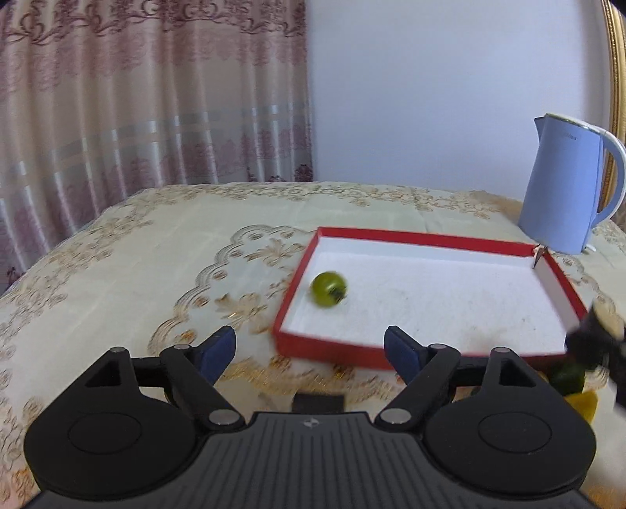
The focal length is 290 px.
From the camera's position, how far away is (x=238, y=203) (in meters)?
0.55

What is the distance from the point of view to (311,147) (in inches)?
51.75

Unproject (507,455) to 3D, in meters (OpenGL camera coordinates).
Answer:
(0.041, -0.041, -0.040)

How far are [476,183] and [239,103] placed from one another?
0.98 metres

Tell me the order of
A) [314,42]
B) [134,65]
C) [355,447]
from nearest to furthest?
[355,447]
[134,65]
[314,42]

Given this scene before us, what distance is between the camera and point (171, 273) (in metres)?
0.35

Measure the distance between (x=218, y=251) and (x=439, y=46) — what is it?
109.1 cm

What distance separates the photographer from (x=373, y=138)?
1149mm

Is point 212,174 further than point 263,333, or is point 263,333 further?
point 212,174

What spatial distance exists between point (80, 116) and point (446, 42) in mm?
1233

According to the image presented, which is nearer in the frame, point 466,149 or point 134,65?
point 134,65

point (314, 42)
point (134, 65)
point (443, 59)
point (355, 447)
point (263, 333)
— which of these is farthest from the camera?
point (314, 42)

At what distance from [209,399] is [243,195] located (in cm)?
55.0

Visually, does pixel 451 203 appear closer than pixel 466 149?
Yes

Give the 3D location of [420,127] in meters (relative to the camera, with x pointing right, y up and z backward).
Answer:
(0.437, 0.530, -1.032)

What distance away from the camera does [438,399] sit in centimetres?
6.8

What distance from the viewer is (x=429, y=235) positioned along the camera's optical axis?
0.35 meters

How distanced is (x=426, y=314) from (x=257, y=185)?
48.5 cm

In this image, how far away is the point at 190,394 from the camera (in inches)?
2.69

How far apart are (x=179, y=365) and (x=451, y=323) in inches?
9.93

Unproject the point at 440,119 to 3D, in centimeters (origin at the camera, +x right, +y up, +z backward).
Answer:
(50.8, 55.2, -97.2)

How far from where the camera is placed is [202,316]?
11.05 inches

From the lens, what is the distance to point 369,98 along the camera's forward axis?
3.504 feet
